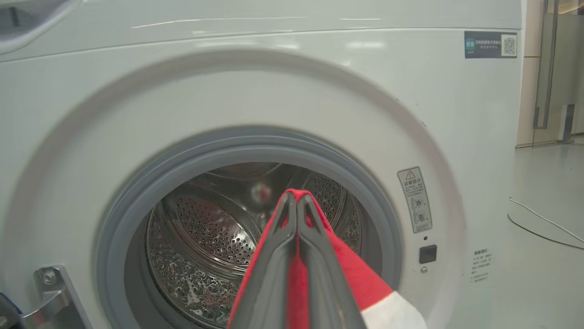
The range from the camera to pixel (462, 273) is 24.5 centimetres.
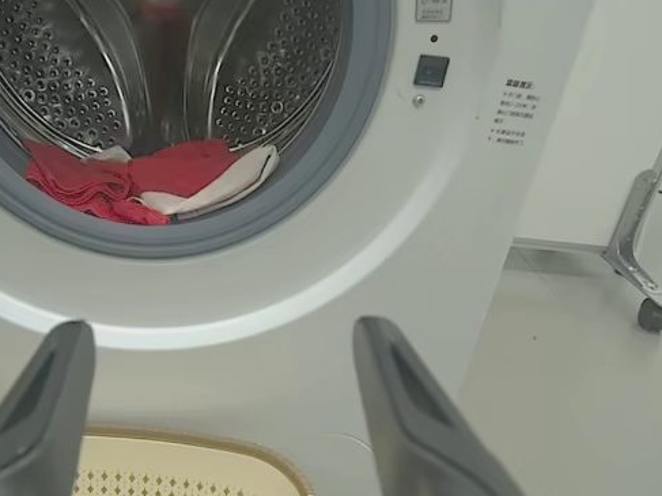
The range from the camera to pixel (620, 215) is 131.9 centimetres.
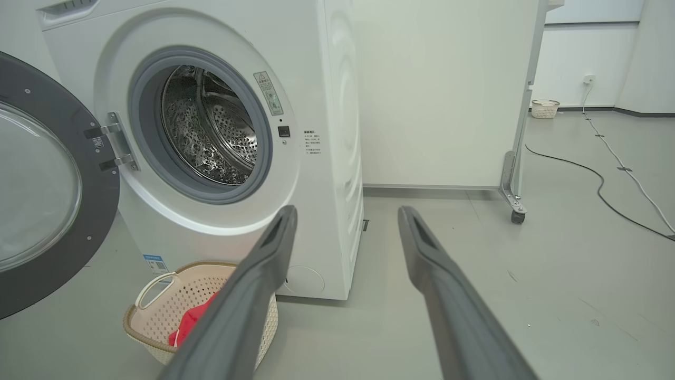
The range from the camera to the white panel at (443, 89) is 95.3 centimetres.
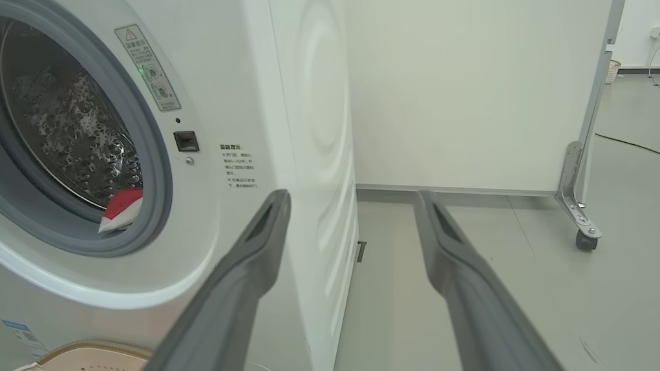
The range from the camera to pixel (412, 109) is 86.7 centimetres.
